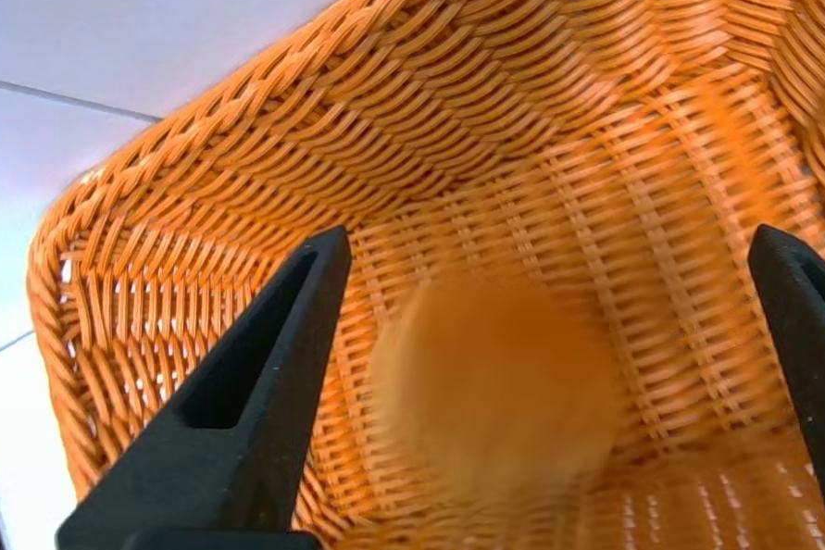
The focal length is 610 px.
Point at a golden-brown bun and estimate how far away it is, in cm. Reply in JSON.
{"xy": [494, 387], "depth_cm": 23.2}
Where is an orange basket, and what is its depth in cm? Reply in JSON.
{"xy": [639, 74], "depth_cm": 20.0}
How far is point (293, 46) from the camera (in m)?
0.165
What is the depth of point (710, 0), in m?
0.178
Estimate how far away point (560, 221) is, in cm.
22.4
